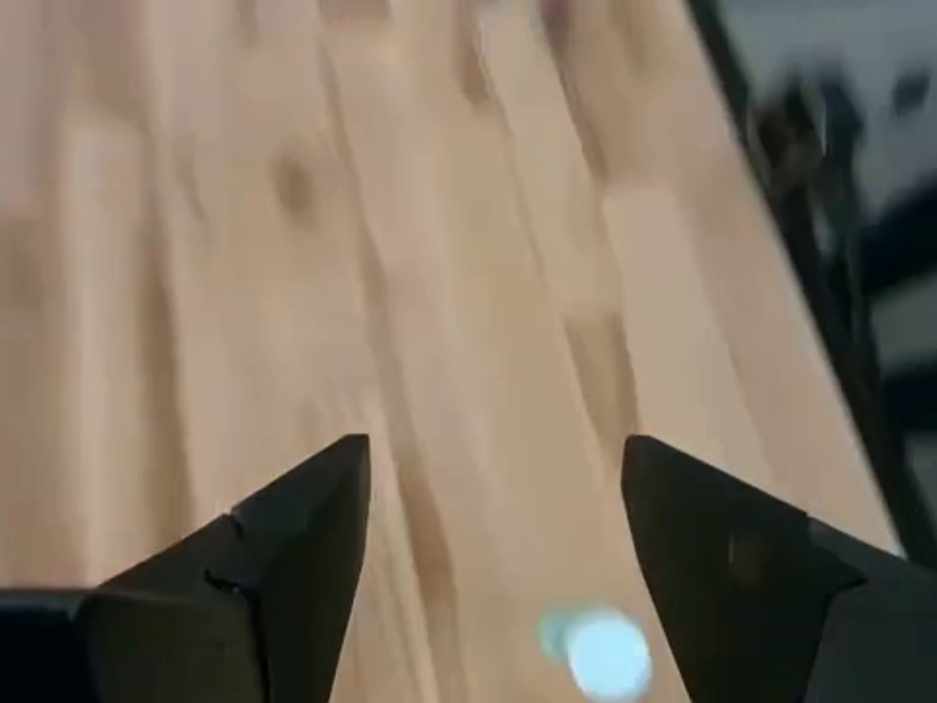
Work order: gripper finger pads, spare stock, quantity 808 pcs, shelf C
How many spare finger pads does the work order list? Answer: 808 pcs
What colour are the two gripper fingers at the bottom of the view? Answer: The gripper fingers are black.
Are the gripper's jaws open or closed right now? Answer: The jaws are open, with a wide gap between them.
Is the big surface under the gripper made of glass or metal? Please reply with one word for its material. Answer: Wood
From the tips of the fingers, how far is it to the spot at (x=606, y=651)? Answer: 21.1cm
